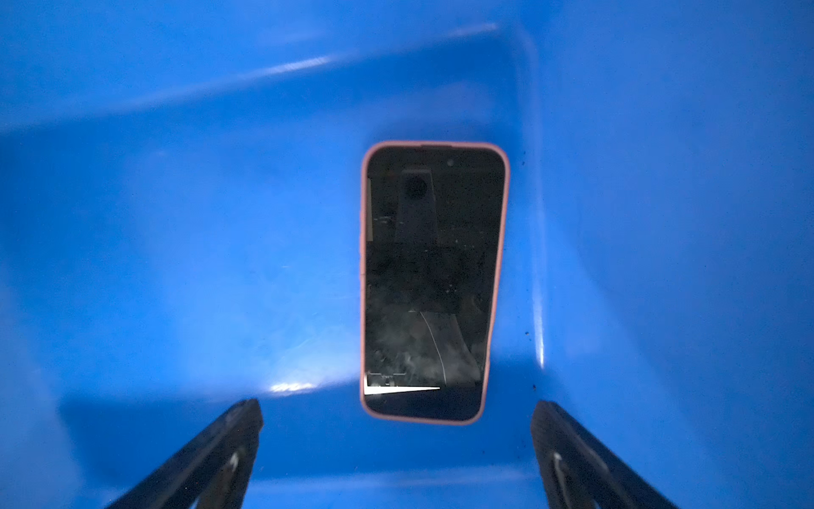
Tell me the end-effector-frame translation to the pink-edged phone @ (431, 273). (Unit: mm)

Right by 17 millimeters, up by 10 millimeters, forward by 73 millimeters.

